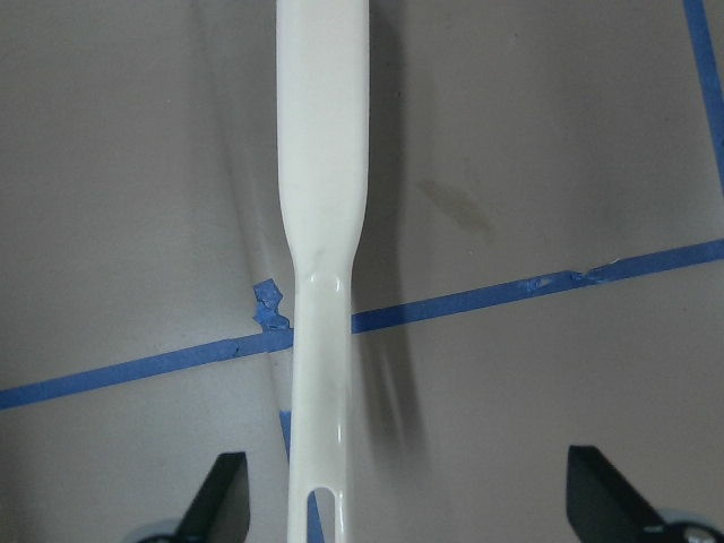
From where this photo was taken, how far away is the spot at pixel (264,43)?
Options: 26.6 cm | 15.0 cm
26.6 cm

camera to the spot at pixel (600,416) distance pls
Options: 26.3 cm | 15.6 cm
26.3 cm

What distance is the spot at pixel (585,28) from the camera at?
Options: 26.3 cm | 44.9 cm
26.3 cm

